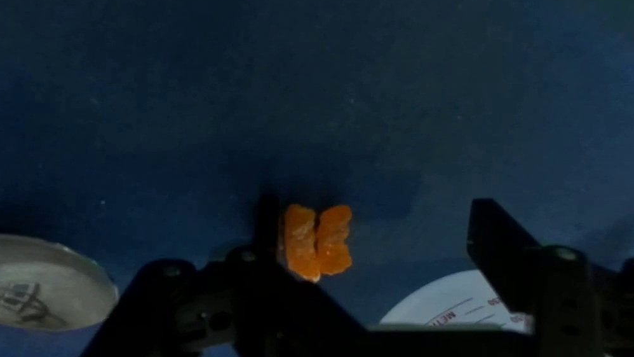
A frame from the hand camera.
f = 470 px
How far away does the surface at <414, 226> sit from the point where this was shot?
18.8 centimeters
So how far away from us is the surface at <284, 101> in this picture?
13.9 centimeters
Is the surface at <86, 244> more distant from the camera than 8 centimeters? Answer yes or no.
Yes
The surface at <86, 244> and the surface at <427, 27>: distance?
12.4 centimeters
